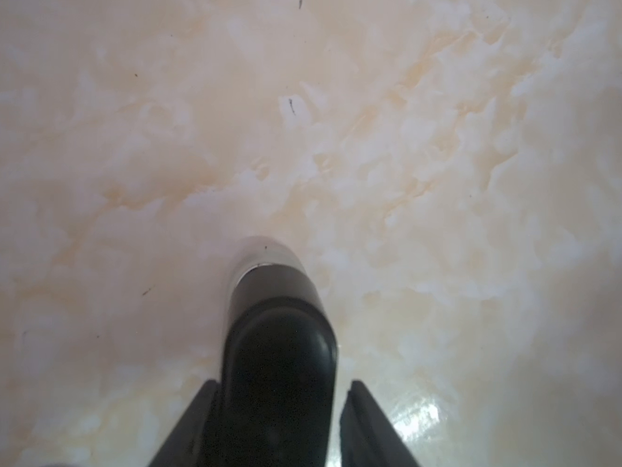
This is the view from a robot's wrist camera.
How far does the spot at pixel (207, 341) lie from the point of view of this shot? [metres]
0.132 metres or so.
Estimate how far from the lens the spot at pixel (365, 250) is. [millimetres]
About 148 millimetres.
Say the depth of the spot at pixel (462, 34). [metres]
Estimated at 0.163 metres.
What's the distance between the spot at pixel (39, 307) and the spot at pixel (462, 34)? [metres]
Estimated: 0.227 metres.
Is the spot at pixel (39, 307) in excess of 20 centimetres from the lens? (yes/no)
No.
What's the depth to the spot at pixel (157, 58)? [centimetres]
The spot at pixel (157, 58) sits about 13.2 centimetres away.
